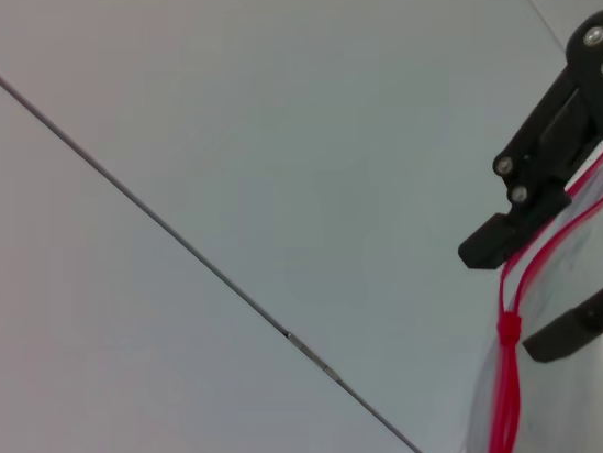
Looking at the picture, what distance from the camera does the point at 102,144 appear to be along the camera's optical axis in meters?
0.352

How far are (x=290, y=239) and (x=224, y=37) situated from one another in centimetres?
12.8

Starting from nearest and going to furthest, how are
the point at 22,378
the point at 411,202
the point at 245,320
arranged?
1. the point at 22,378
2. the point at 245,320
3. the point at 411,202

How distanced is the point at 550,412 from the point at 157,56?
33.1cm

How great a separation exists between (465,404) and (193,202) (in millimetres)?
248

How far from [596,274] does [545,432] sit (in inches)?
5.34

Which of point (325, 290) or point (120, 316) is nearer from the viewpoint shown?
point (120, 316)

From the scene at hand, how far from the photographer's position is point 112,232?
34.8 cm

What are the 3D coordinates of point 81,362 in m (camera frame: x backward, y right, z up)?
(-0.330, -0.108, -0.067)

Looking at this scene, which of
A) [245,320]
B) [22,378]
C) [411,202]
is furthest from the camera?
[411,202]

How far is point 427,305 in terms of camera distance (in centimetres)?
47.2

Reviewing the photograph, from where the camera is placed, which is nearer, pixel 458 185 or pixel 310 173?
pixel 310 173

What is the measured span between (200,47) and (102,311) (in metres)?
0.163

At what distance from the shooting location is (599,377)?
0.432 metres

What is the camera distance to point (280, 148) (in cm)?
41.7

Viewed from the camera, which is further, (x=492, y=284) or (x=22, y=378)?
(x=492, y=284)

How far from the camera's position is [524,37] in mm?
587

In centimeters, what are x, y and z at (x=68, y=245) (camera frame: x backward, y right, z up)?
(-33.5, -11.6, -1.0)

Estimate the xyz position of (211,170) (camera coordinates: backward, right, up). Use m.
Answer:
(-0.387, -0.052, 0.032)

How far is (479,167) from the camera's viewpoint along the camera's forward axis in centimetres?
52.7

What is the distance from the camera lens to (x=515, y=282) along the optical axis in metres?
0.530

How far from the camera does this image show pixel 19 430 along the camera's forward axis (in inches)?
12.21

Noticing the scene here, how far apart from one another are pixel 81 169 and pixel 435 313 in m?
0.262
